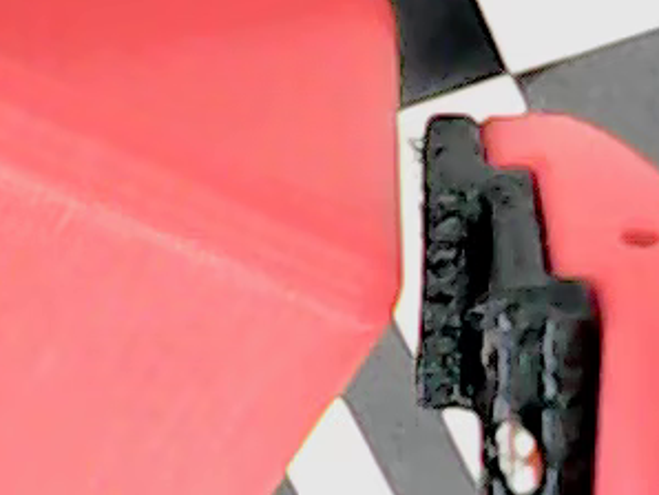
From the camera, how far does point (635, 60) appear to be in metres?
0.141

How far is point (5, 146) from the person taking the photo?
0.093 meters

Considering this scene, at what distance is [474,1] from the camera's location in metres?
0.139

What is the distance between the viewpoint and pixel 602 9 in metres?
0.139

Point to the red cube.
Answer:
(40, 213)

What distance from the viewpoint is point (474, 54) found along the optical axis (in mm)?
142

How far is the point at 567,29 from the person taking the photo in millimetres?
140

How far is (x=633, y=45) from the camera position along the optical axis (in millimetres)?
140

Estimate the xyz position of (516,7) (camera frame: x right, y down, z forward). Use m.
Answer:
(0.018, -0.023, 0.139)

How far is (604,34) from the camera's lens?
140 mm
